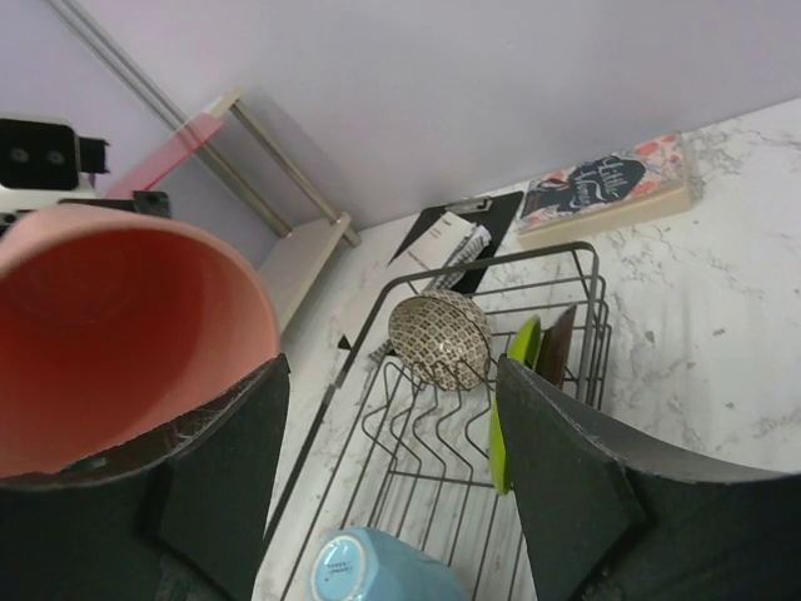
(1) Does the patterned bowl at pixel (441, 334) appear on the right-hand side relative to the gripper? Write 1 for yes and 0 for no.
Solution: 1
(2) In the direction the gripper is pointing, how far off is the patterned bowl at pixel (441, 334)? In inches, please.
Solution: approximately 9.8 inches
